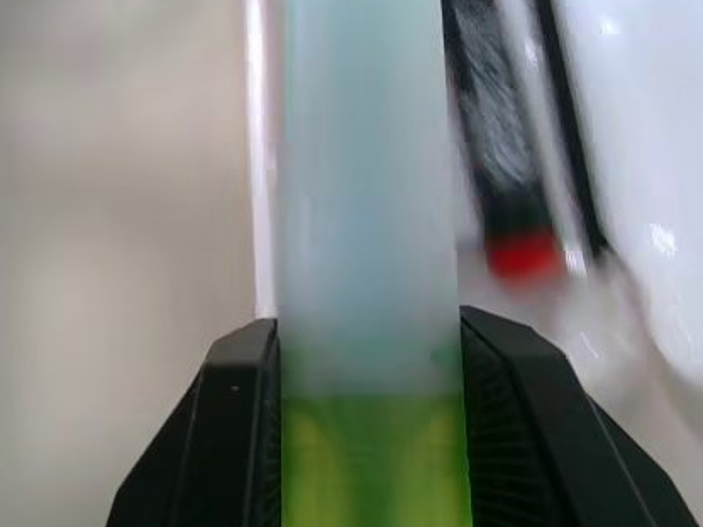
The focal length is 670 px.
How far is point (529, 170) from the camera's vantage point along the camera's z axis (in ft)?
0.514

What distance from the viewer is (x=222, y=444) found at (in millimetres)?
65

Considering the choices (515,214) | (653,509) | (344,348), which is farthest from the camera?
(515,214)

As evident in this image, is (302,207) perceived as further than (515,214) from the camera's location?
No

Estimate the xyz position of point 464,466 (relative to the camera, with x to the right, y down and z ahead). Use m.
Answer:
(0.014, 0.026, 0.086)

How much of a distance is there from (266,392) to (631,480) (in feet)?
0.121

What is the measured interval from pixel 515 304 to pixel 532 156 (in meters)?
0.035

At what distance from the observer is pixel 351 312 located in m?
0.089

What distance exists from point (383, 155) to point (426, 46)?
0.019 meters

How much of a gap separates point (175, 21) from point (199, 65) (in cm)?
1.7

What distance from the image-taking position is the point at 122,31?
0.186 m

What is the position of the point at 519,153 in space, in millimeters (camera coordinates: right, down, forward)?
(39, -25, 157)

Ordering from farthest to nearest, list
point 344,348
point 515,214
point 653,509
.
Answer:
1. point 515,214
2. point 344,348
3. point 653,509

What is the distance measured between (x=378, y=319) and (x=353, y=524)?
0.026 metres

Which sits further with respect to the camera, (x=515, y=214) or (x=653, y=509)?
(x=515, y=214)

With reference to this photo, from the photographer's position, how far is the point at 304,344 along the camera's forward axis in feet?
0.288

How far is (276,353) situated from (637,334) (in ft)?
0.345

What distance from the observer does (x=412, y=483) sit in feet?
0.278

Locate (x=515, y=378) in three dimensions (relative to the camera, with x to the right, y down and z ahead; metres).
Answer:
(0.017, 0.012, 0.072)

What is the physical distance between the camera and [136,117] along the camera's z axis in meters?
0.176

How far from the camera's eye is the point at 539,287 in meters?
0.155

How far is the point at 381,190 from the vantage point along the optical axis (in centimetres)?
9.3
